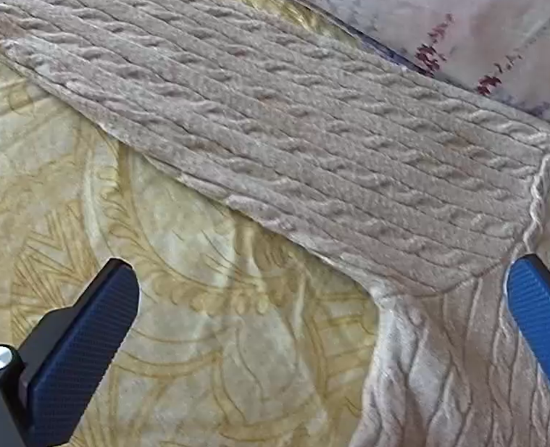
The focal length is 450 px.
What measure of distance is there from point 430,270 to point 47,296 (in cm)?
14.4

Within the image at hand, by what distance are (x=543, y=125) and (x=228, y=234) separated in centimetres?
18.3

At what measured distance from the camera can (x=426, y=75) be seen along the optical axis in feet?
0.78

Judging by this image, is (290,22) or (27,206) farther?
(290,22)

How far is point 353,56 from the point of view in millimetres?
219

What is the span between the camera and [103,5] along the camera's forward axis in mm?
186

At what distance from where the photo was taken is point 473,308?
0.567ft

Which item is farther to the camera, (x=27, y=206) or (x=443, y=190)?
(x=443, y=190)

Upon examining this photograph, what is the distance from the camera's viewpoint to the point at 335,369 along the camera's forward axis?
153mm

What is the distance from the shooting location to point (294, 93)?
0.657 feet

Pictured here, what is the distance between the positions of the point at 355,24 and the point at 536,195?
140 millimetres

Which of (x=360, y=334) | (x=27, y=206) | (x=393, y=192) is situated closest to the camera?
(x=27, y=206)

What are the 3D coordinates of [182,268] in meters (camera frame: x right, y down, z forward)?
(-0.032, 0.016, 0.152)

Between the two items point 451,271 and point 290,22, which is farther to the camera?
point 290,22

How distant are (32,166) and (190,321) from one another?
0.267ft

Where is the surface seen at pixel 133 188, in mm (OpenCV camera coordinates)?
(-53, -12, 162)

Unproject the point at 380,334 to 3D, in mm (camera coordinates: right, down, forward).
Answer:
(36, 40, 153)

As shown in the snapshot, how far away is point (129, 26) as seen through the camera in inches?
7.35

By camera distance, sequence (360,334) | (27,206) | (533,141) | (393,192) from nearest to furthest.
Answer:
(27,206)
(360,334)
(393,192)
(533,141)

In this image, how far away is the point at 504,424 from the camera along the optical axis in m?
0.15

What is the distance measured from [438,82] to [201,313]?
0.568 feet

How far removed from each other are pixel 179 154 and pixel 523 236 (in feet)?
0.55

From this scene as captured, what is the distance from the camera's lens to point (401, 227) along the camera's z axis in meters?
0.18
